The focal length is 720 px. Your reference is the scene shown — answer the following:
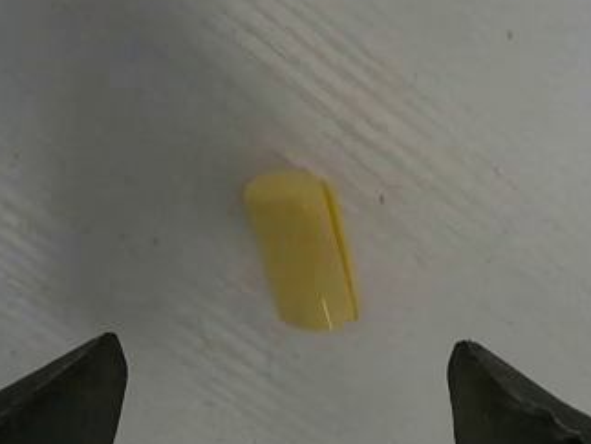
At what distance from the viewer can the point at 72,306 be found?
190mm

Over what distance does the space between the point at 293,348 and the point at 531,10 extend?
0.112 m

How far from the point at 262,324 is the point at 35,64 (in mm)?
88

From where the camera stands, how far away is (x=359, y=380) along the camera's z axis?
0.696 ft

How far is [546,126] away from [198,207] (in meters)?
0.099

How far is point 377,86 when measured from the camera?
18.9cm

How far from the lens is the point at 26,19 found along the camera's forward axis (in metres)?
0.169

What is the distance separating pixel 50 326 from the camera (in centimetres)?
19.0

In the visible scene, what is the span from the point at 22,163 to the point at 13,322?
0.043 m

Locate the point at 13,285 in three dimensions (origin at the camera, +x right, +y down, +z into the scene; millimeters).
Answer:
(-73, 17, 185)

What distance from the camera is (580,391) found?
22.9 cm

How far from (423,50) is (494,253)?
0.063 m

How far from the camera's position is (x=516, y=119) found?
0.198 metres

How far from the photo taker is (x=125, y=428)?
20.2 cm

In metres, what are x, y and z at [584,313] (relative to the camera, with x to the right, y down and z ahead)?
(0.091, 0.029, 0.221)

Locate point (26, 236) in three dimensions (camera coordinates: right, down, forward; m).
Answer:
(-0.068, 0.004, 0.183)

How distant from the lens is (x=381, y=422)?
218 mm

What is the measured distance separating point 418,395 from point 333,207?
0.074 meters

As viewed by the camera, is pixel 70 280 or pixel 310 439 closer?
pixel 70 280

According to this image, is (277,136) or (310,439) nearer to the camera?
(277,136)
